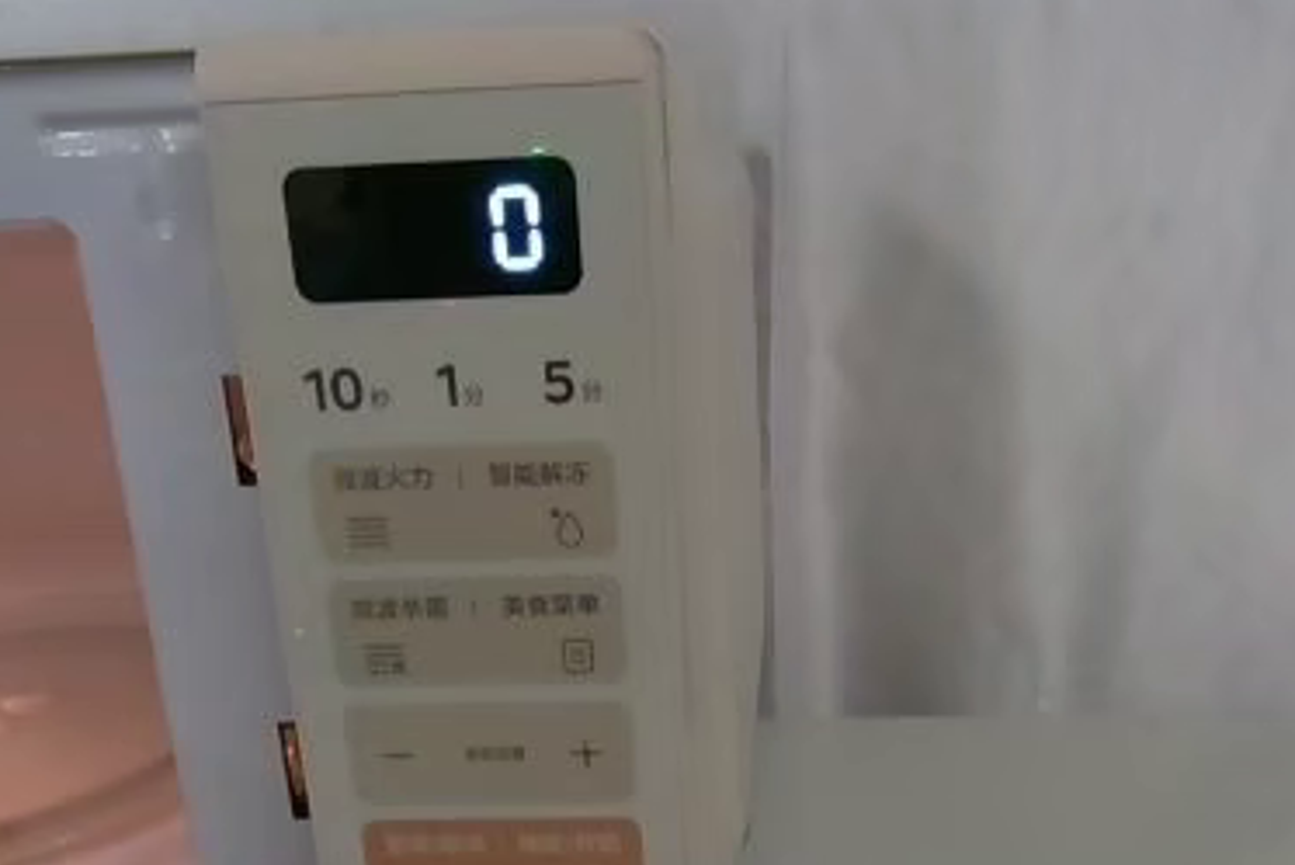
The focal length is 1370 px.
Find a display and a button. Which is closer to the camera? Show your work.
Display: pixel (397, 227), depth ≈ 24.4 cm
Button: pixel (567, 748), depth ≈ 27.9 cm
Comparison: 24.4 < 27.9
Closer to the camera: display
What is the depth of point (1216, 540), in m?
0.610
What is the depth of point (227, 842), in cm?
29.1
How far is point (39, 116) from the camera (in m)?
0.242
